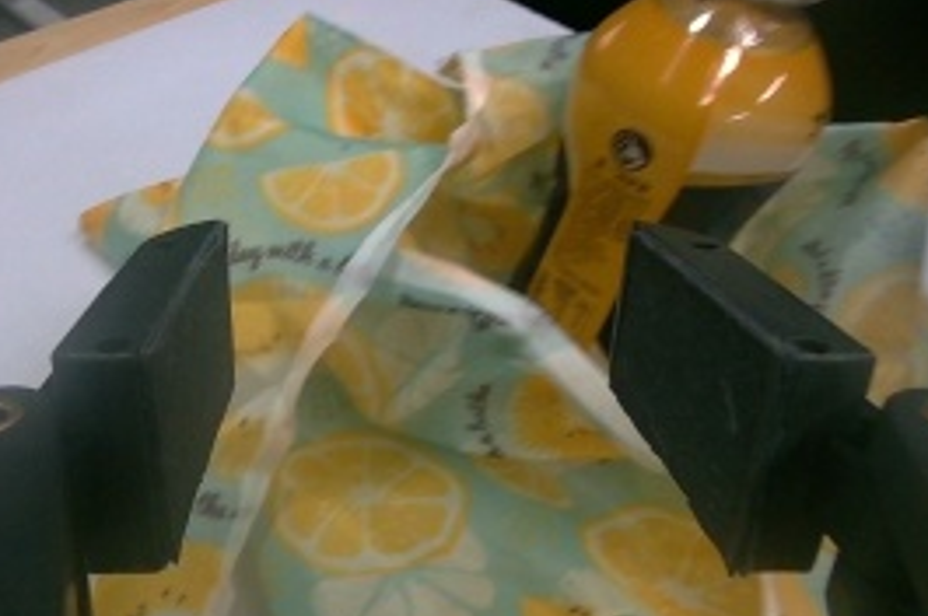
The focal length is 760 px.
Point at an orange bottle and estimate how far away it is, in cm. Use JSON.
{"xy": [702, 92], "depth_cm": 16.7}
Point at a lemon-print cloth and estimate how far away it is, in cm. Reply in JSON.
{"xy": [439, 488], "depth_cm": 19.4}
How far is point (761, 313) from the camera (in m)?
0.080
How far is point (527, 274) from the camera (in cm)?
23.8
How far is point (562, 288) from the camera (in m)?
0.221
